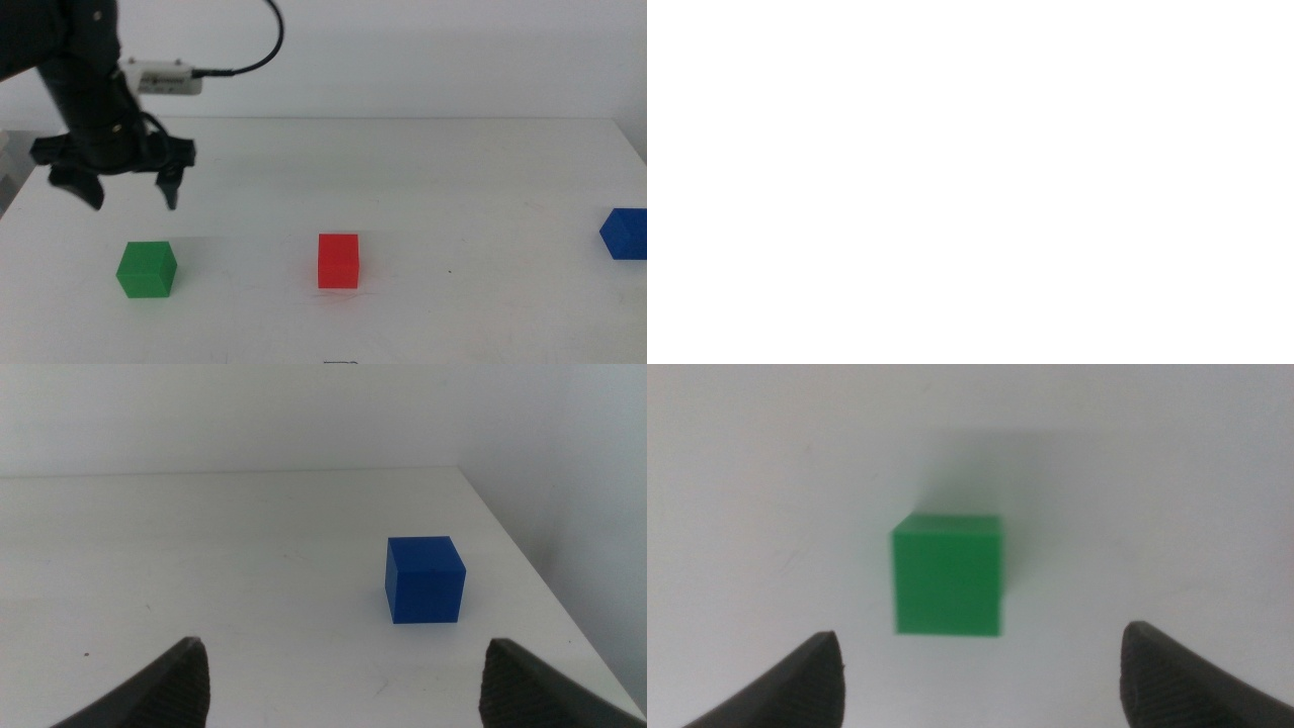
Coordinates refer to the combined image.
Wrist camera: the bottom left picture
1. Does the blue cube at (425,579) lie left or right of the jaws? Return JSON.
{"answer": "right"}
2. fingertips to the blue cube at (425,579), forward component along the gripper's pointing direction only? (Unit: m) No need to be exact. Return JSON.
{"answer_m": 0.21}
